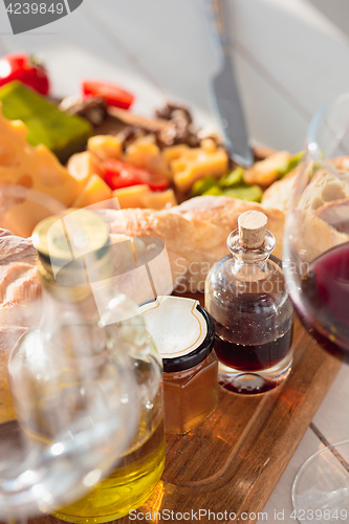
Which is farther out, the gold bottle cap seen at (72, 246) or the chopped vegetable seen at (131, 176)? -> It's the chopped vegetable.
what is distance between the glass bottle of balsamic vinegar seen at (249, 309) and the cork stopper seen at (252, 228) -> That's roughly 61 millimetres.
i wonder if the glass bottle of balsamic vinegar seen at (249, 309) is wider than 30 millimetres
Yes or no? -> yes
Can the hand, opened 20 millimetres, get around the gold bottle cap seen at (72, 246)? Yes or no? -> no
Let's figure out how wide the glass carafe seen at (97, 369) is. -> Best guess: 77 millimetres.
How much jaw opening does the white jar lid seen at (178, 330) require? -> I'd estimate 46 millimetres.
